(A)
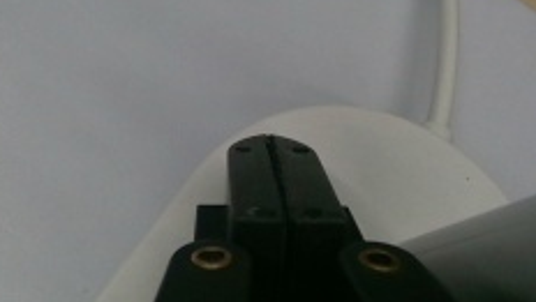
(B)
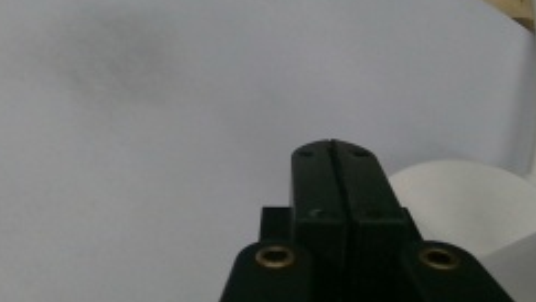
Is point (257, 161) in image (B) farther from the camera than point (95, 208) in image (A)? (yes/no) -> Yes
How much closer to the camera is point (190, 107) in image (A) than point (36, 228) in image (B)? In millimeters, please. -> 31 mm
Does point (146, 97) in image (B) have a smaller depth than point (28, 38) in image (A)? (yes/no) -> No
